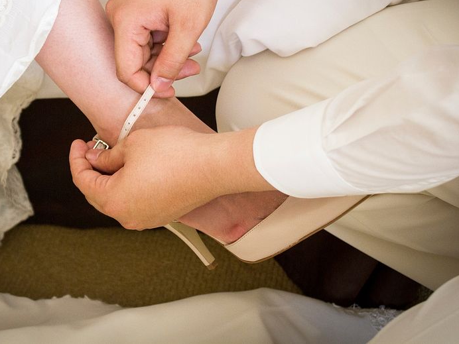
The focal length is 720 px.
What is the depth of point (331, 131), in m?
0.563
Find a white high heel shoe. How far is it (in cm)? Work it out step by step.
Pixel: (268, 229)
Edges: (93, 147), (312, 234)
Size in the image = √((312 - 93)² + (234 - 147)²) = 236 px
Actual size ≈ 22.8 cm
Depth = focal length × actual size / size in the image = 720 × 22.8 / 236 = 69.6 cm
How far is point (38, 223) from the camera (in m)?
1.012
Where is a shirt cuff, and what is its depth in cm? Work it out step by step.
Pixel: (298, 156)
Edges: (270, 120), (330, 195)
Size in the image = √((330 - 270)² + (195 - 120)²) = 96 px
Actual size ≈ 7.8 cm
Depth = focal length × actual size / size in the image = 720 × 7.8 / 96 = 58.5 cm
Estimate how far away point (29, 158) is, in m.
0.916
